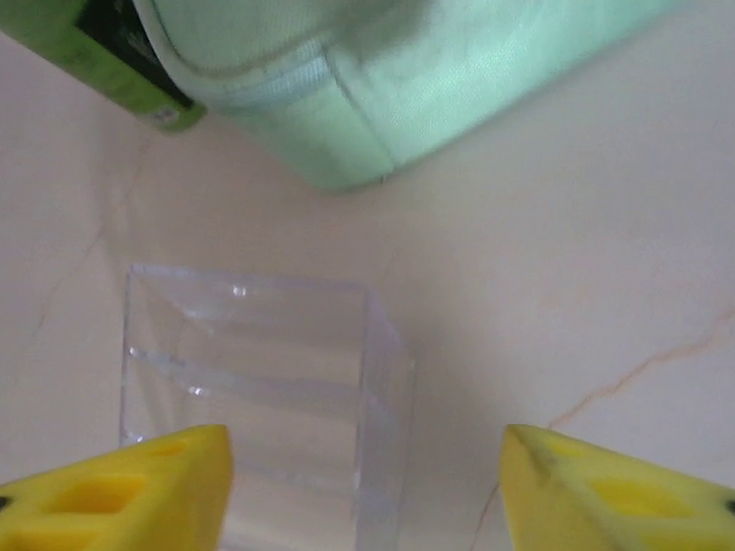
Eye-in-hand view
<question>what depth is the spot at pixel x=341, y=378 at
Give it in millimetres.</question>
<answer>215 millimetres</answer>
<question>what depth is the spot at pixel x=574, y=411 at
Give it in millimetres.</question>
<answer>182 millimetres</answer>
<question>what depth is the spot at pixel x=694, y=190 at
Give it in millimetres.</question>
<answer>183 millimetres</answer>
